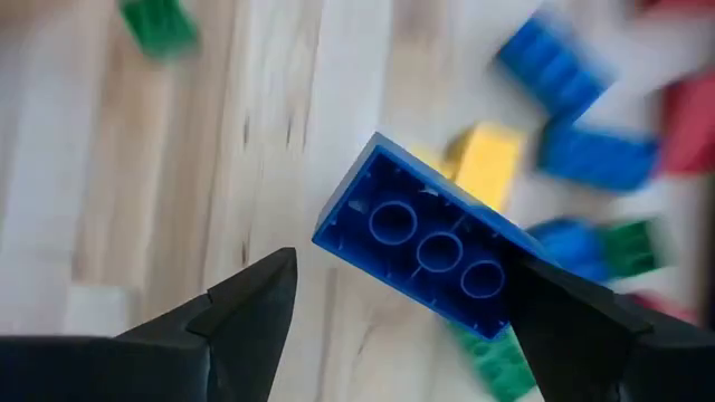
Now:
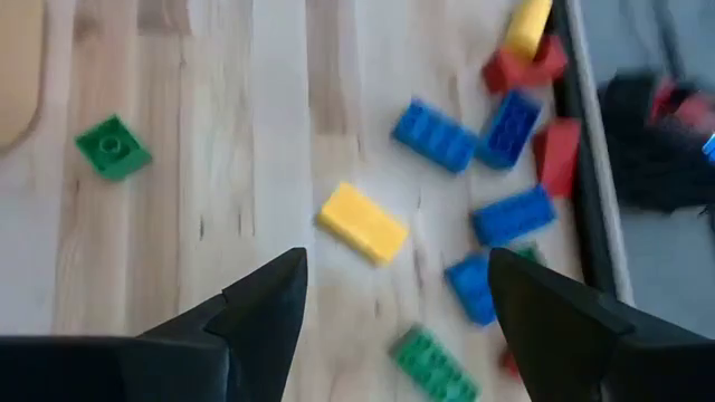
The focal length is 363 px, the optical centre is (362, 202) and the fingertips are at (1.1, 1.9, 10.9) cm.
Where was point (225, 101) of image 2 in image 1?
out of view
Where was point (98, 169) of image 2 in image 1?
[141, 39]
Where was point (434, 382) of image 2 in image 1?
[489, 359]
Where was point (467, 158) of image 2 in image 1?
[585, 107]
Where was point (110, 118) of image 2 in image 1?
out of view
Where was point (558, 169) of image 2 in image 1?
[701, 137]
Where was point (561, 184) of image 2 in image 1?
[698, 159]
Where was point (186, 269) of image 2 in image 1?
[223, 178]
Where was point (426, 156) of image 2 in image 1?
[532, 90]
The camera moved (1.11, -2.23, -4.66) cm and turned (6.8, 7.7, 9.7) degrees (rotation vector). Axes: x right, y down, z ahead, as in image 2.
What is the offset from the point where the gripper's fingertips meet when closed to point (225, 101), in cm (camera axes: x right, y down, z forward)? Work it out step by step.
Match in image 1: out of view, so can't triangulate
Depth by eye ≈ 28.2 cm
Right of the camera ≈ -10.8 cm
Down from the camera ≈ -7.9 cm
Offset = (right, down, depth) - fingertips = (-10.8, -7.9, 28.2) - (1.1, 1.9, 10.9) = (-11.9, -9.8, 17.3) cm
Is that point where the fingertips would close? no
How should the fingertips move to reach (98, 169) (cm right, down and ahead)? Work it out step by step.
Match in image 1: (141, 39)
Lens distortion: small
With the camera's turn undone = (141, 39) rotated by (-6.8, -7.7, -9.7) degrees = (56, 120)
Shift in y = 120 - 169 = -49 px
Pixels from centre = 120 - 202 = -82 px
Depth = (focal length · move down - pixels from centre · move ahead) / shift = (363 · (-2.23) - (-82) · (-4.66)) / (-49) = (-809.49 - 382.12) / (-49) = -1191.61 / (-49) = 24.3 cm
Right of the camera ≈ -18.0 cm
Down from the camera ≈ -2.2 cm
Offset = (right, down, depth) - fingertips = (-18.0, -2.2, 24.3) - (1.1, 1.9, 10.9) = (-19.1, -4.1, 13.4) cm
Is that point where the fingertips would close? no
